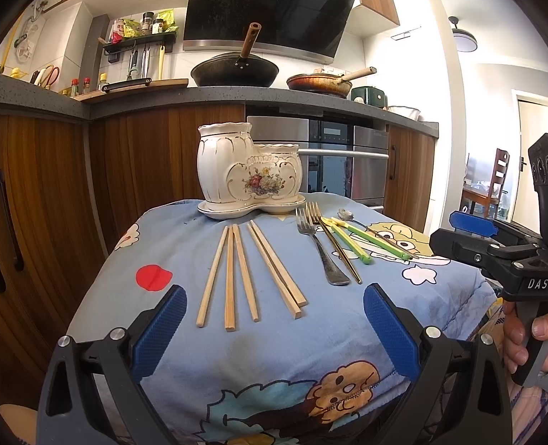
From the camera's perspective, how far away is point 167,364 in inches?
4.01

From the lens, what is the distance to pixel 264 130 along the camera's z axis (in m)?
0.615

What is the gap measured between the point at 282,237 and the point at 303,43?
1271 millimetres

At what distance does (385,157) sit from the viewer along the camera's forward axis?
75.5 cm

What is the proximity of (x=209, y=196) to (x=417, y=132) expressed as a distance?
104.3 centimetres

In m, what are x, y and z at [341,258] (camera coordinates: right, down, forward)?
(0.073, 0.039, 0.229)

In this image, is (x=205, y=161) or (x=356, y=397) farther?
(x=205, y=161)

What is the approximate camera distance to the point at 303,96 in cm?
59.0

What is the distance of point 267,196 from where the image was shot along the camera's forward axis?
1.183 feet

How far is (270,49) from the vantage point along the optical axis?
963 mm

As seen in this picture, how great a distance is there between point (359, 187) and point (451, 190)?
0.665 metres

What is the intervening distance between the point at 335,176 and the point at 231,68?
546 millimetres

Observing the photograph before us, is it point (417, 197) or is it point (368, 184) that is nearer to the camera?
point (368, 184)

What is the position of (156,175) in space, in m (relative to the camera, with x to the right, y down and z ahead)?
(-0.326, -0.131, 0.540)

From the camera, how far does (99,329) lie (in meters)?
0.112

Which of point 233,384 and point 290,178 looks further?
point 290,178

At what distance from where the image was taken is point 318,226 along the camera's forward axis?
330 millimetres

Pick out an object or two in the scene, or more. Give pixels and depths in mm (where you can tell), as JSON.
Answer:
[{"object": "blue cartoon cloth", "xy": [276, 350], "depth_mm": 120}, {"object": "doorway", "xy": [531, 123]}, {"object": "ceramic holder", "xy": [249, 171], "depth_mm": 325}]
